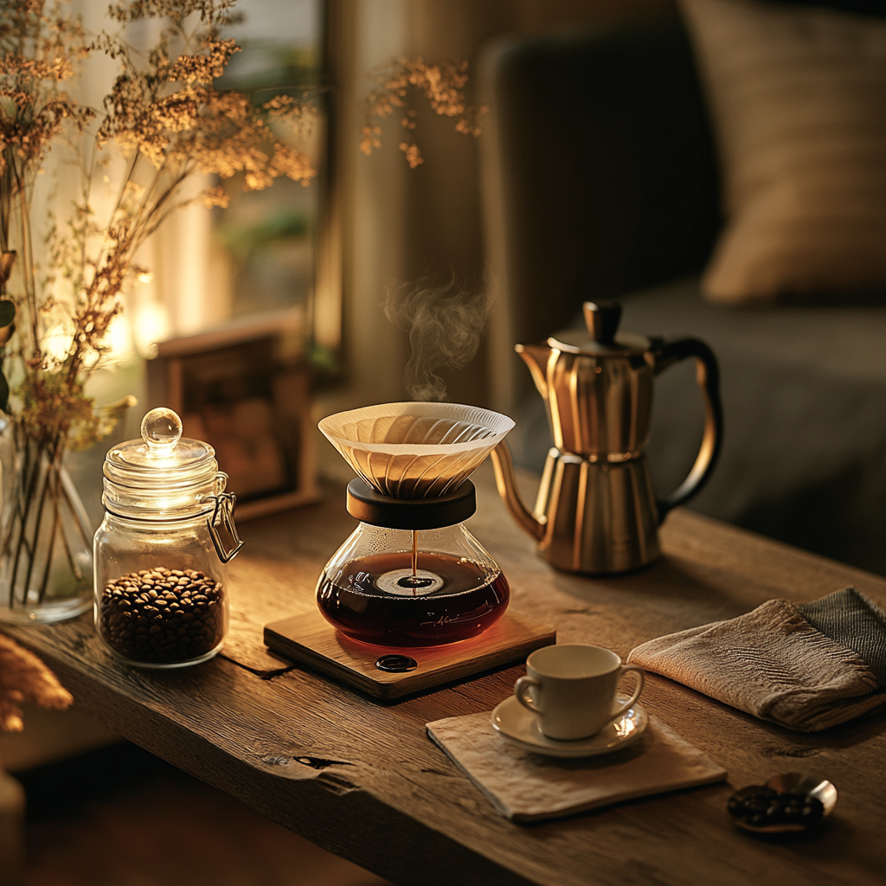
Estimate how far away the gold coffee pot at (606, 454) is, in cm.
156.1
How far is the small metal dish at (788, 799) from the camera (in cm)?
126.8
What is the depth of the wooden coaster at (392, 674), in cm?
140.9
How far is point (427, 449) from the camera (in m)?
1.40
